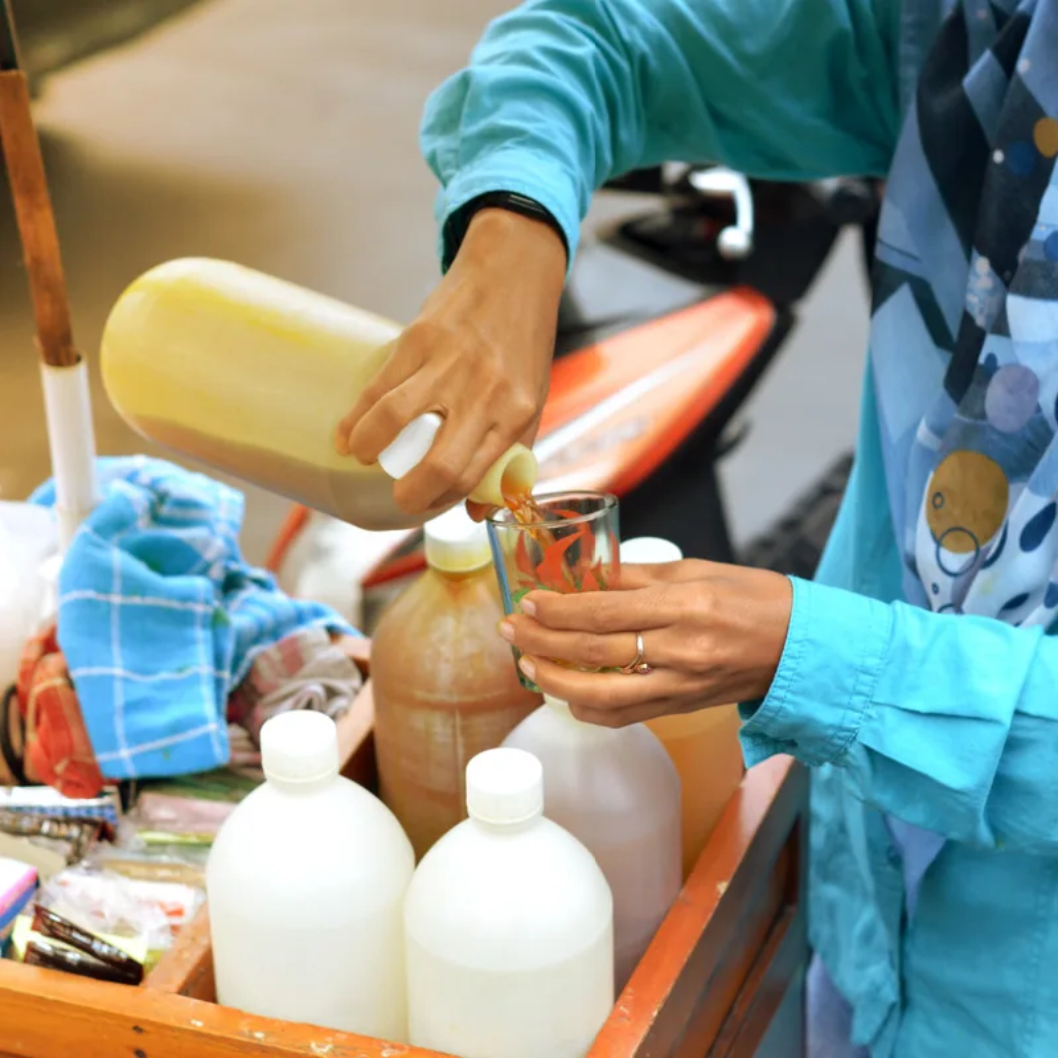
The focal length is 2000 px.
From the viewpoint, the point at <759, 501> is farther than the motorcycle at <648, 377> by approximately 0.69 metres.
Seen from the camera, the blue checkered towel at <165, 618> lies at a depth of 1.35 metres.
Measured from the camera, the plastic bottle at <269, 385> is 1.14 metres away.
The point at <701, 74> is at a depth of 1.35 metres.
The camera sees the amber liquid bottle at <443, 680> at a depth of 1.15 metres.
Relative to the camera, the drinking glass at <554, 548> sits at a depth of 1.05 metres.
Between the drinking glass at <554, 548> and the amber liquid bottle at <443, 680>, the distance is 0.14 metres.
